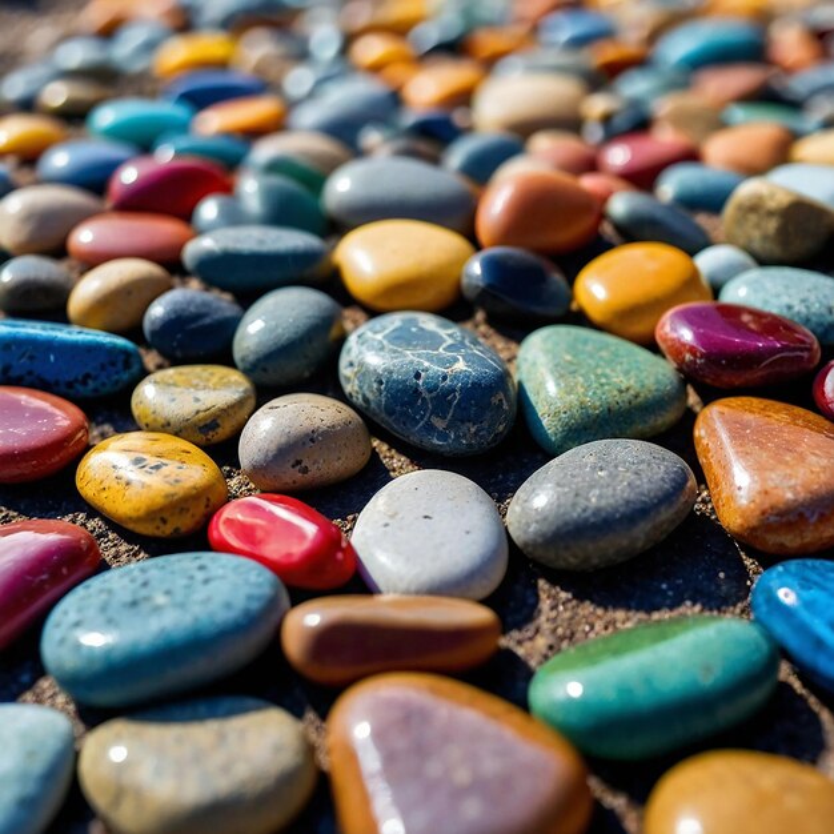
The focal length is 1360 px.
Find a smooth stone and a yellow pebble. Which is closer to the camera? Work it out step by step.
Smooth stone: at (656, 685), depth ≈ 19.2 cm
Yellow pebble: at (152, 484), depth ≈ 22.4 cm
Compare the depths: 19.2 < 22.4
Closer: smooth stone
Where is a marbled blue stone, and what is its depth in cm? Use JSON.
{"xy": [160, 628], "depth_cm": 19.8}
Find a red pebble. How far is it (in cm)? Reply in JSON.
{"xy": [285, 540], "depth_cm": 21.5}
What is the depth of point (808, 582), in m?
0.21
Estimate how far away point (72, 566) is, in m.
0.22
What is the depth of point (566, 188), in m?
0.28
